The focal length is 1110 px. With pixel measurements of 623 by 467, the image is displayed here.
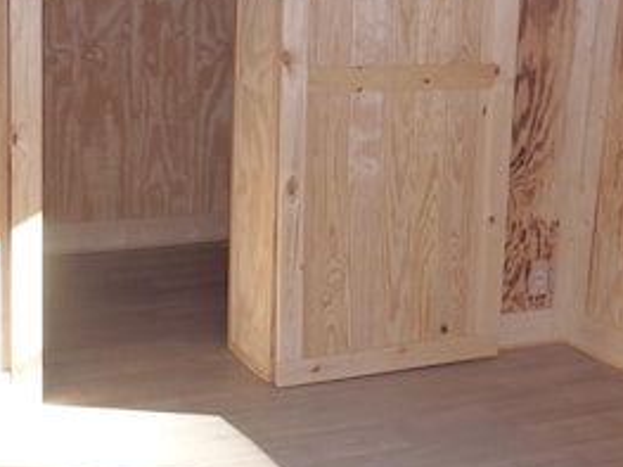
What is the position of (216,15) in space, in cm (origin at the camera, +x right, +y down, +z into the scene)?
(-49, -112, 573)

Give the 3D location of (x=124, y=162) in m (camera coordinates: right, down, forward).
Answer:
(-0.97, -0.37, 5.71)

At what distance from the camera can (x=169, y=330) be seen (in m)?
4.43

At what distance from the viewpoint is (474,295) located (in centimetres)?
417

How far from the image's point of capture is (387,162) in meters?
3.90

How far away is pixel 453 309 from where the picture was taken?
414cm

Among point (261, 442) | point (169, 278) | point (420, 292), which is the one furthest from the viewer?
point (169, 278)

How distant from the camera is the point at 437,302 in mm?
4098

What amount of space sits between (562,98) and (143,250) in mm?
2404

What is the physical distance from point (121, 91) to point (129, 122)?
0.54 ft

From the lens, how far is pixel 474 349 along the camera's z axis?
4.21 meters

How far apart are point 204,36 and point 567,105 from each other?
2.19 meters

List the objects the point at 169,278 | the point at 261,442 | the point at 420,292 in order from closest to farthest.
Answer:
the point at 261,442, the point at 420,292, the point at 169,278

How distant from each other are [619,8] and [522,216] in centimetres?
84

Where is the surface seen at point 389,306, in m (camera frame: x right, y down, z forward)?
(0.28, 0.26, 4.02)

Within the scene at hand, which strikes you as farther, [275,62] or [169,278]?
[169,278]

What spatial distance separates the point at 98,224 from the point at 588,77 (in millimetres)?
2644

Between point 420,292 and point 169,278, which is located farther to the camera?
point 169,278

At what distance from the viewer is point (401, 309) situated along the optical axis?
4.04 metres

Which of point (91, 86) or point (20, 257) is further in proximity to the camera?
point (91, 86)

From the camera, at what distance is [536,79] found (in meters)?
4.17

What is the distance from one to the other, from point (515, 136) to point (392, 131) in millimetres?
572

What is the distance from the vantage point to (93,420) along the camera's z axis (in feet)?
11.6
